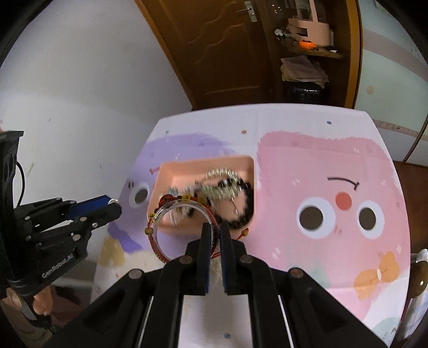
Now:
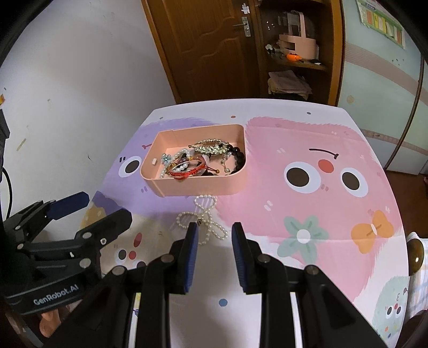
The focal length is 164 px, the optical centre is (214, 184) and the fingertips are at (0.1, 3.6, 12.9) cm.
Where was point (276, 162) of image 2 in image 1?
[289, 198]
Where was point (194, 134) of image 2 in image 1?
[200, 165]
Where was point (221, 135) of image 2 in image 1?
[230, 165]
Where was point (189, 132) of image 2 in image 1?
[194, 163]
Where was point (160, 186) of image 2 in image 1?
[169, 228]
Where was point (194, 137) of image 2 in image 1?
[201, 168]
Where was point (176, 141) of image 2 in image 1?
[182, 171]
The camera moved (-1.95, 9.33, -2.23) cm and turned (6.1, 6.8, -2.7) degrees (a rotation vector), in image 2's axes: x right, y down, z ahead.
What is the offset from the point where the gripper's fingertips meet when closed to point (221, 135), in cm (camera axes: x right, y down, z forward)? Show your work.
Match in image 1: (230, 165)
Lens distortion: small
Without the rotation = (230, 165) rotated by (-6.1, -6.8, 2.7) degrees = (211, 183)
Shift in y = 183 - 135 = 48 px
Pixels from centre = 183 - 184 = -1 px
Depth = (focal length × move down - pixels from centre × move ahead) / shift = (164 × 9.33 - (-1) × (-2.23)) / 48 = (1530.12 - 2.23) / 48 = 1527.89 / 48 = 31.8 cm
Right of the camera ≈ 1.4 cm
Down from the camera ≈ -9.9 cm
From the fingertips = (right, down, depth) - fingertips = (1.4, -9.9, 31.8) - (0.1, 3.6, 12.9) = (1.3, -13.5, 18.9) cm
Between the fingers? no
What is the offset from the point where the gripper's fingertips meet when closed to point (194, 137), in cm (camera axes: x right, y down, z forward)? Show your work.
Match in image 1: (201, 168)
Lens distortion: small
Without the rotation = (201, 168) rotated by (-6.1, -6.8, 2.7) degrees = (182, 184)
Shift in y = 184 - 137 = 47 px
Pixels from centre = 184 - 184 = 0 px
Depth = (focal length × move down - pixels from centre × move ahead) / shift = (164 × 9.33 - 0 × (-2.23)) / 47 = (1530.12 - 0) / 47 = 1530.12 / 47 = 32.6 cm
Right of the camera ≈ -4.0 cm
Down from the camera ≈ -9.7 cm
From the fingertips = (right, down, depth) - fingertips = (-4.0, -9.7, 32.6) - (0.1, 3.6, 12.9) = (-4.1, -13.3, 19.7) cm
Between the fingers? no
